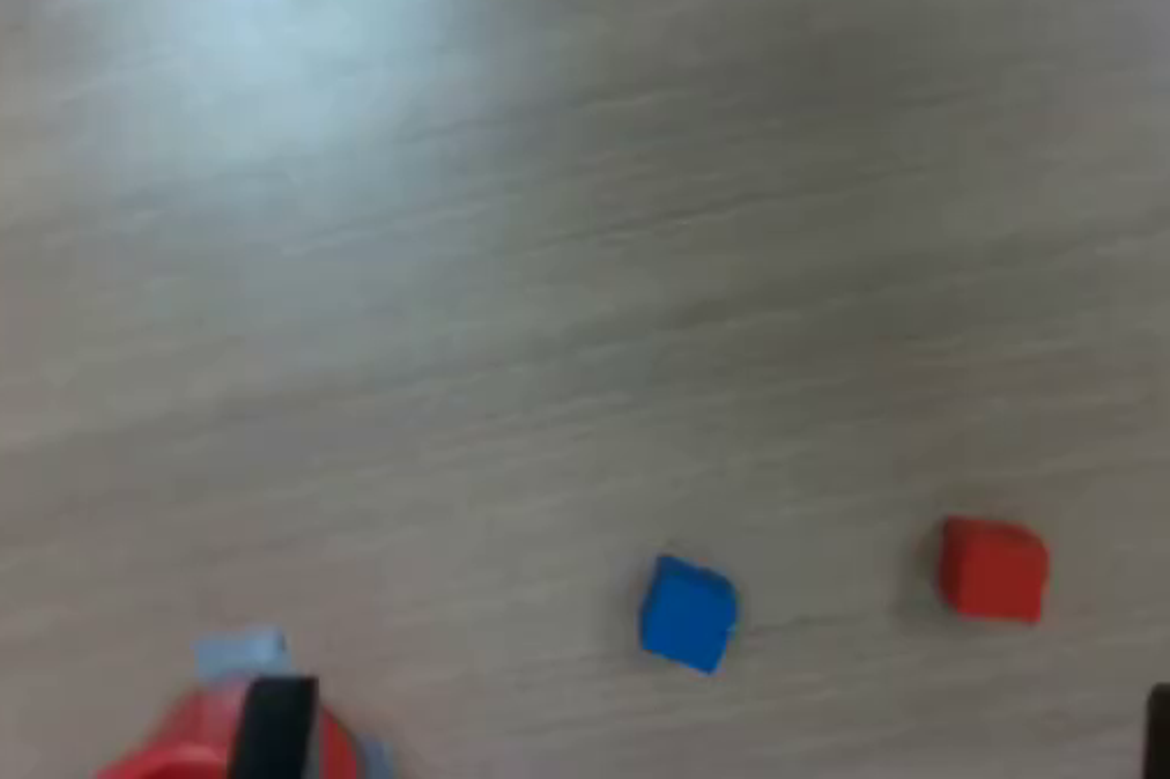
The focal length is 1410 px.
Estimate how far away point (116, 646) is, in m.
0.509
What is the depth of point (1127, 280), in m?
0.462
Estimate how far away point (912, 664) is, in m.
0.479
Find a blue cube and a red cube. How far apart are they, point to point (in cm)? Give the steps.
Blue cube: pixel (690, 611), depth: about 45.8 cm
Red cube: pixel (993, 565), depth: about 44.8 cm
Difference in the image plane: about 9.5 cm
Depth difference = 45.8 - 44.8 = 1.0 cm
Total distance = sqrt(difference in the image plane^2 + depth difference^2) = sqrt(9.5^2 + 1.0^2) = 9.6 cm
